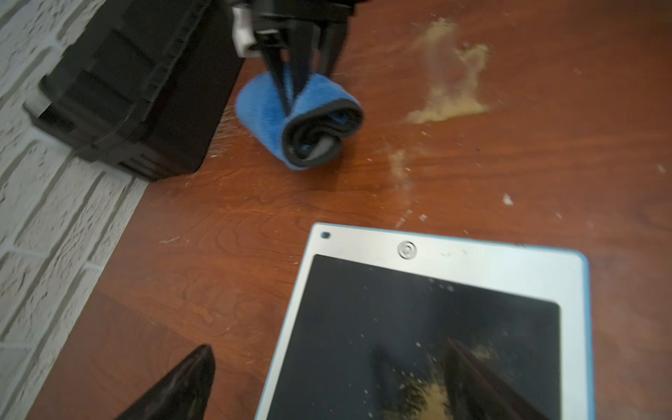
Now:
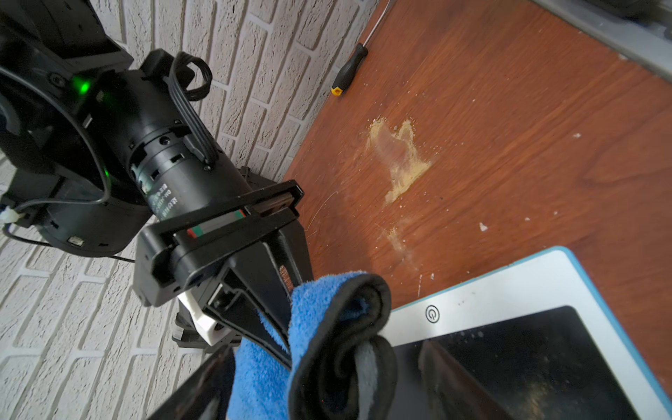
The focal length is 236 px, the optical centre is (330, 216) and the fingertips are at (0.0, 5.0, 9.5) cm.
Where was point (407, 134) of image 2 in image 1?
[475, 61]
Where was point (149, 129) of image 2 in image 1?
out of view
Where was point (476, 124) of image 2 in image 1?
[564, 97]
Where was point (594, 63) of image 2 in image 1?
out of view
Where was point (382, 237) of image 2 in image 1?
[382, 152]
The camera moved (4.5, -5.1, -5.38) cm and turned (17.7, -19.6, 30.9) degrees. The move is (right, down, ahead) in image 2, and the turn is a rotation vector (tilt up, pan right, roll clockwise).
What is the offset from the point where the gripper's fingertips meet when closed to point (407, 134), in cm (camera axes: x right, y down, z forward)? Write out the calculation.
Match in image 1: (475, 61)
Lens distortion: small
With the camera's turn undone = (475, 61) rotated by (-17.7, 19.6, -30.9) degrees = (471, 56)
Shift in y = 56 - 134 = -78 px
Pixels from centre = 56 - 216 = -160 px
Depth = (focal length * move down - pixels from centre * move ahead) / shift = (236 * (-5.1) - (-160) * (-5.38)) / (-78) = (-1203.6 - 860.8) / (-78) = -2064.4 / (-78) = 26.5 cm
Right of the camera ≈ 8.6 cm
Down from the camera ≈ -8.5 cm
Offset = (right, down, depth) - fingertips = (8.6, -8.5, 26.5) - (0.0, 5.0, 9.5) = (8.6, -13.5, 17.0) cm
If I closed now, would that point be between the fingertips? no
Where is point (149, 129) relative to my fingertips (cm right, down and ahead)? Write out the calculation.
Match in image 1: out of view, so can't triangulate
Depth by eye ≈ 14.8 cm
Right of the camera ≈ -11.3 cm
Down from the camera ≈ -5.1 cm
Offset = (right, down, depth) - fingertips = (-11.3, -5.1, 14.8) - (0.0, 5.0, 9.5) = (-11.3, -10.1, 5.3) cm
If I closed now, would that point be between the fingertips? no
